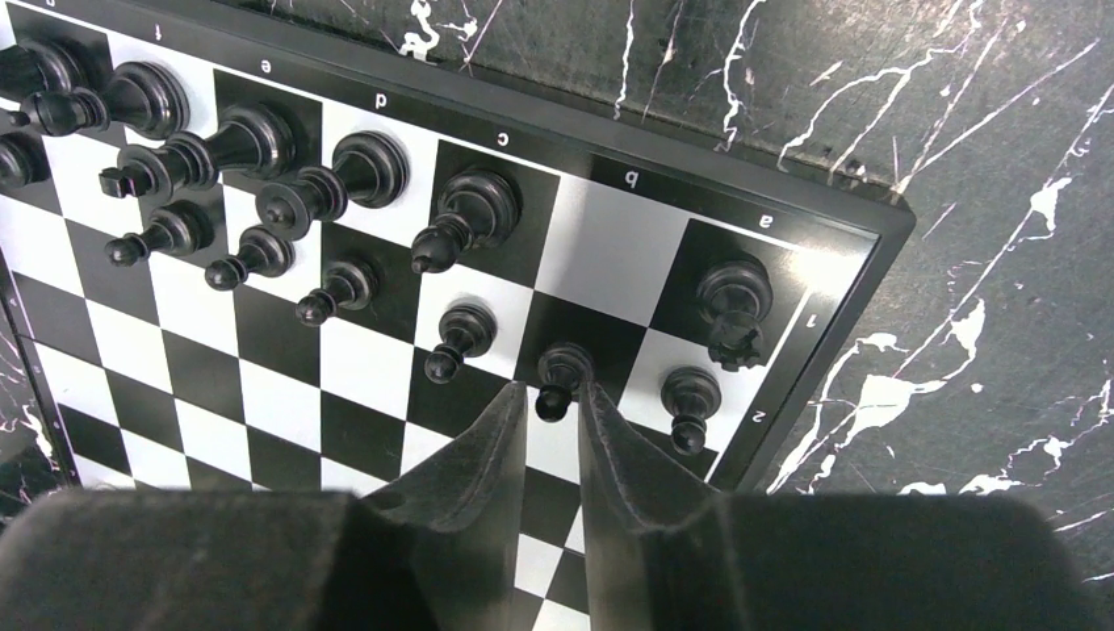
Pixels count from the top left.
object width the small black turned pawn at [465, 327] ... 0.012 m
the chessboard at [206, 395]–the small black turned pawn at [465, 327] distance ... 0.121 m
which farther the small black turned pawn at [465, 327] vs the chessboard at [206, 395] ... the chessboard
